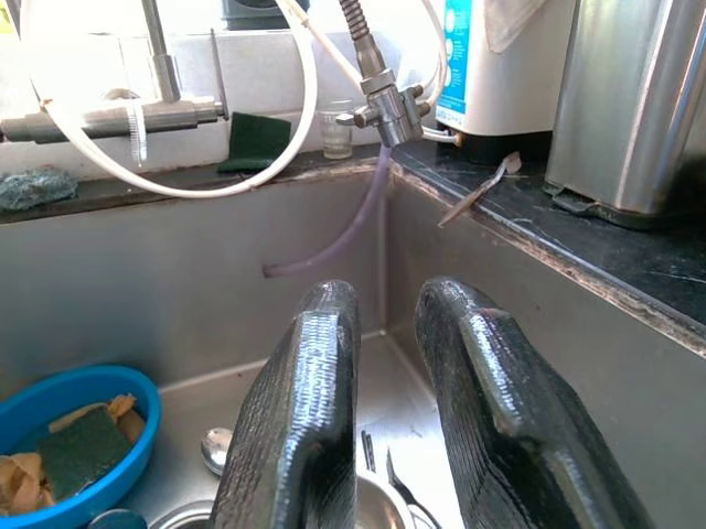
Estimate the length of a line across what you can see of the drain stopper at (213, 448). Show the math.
True size: about 3.9 cm
Edge pixels: (209, 468), (219, 428)
Size in pixels = sqrt((219 - 209)^2 + (468 - 428)^2) = 41 px
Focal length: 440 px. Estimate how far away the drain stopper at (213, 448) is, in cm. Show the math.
Distance from the camera = focal length * true size / size in pixels = 440 * 3.9 / 41 = 41.9 cm
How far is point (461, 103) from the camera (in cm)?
43.2
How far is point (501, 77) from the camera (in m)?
0.391
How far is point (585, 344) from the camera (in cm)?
26.2
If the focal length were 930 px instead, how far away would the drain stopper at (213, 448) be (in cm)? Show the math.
Distance from the camera = focal length * true size / size in pixels = 930 * 3.9 / 41 = 88.5 cm
